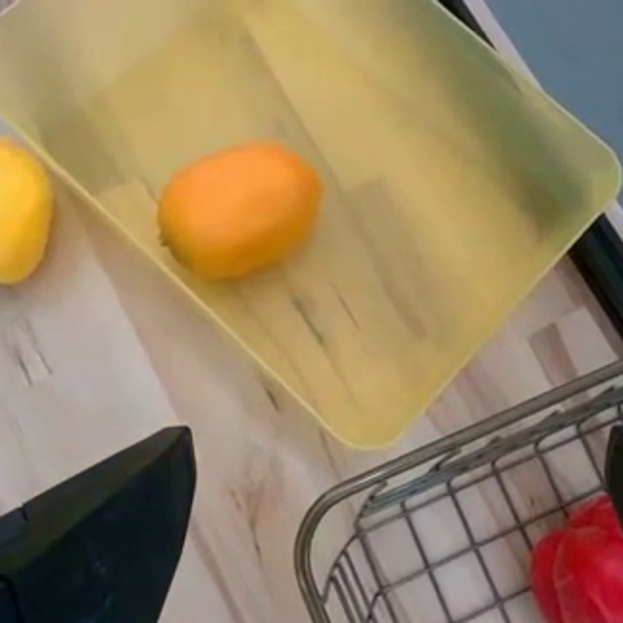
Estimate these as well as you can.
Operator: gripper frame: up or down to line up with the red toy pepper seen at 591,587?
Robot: down
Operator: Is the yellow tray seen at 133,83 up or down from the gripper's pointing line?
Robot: up
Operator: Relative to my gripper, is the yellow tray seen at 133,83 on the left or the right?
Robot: left
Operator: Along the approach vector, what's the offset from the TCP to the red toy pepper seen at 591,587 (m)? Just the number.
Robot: 0.101
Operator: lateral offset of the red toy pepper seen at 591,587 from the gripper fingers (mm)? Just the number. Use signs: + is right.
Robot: 86
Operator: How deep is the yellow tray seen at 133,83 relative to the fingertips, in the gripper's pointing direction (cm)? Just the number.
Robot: 28.0
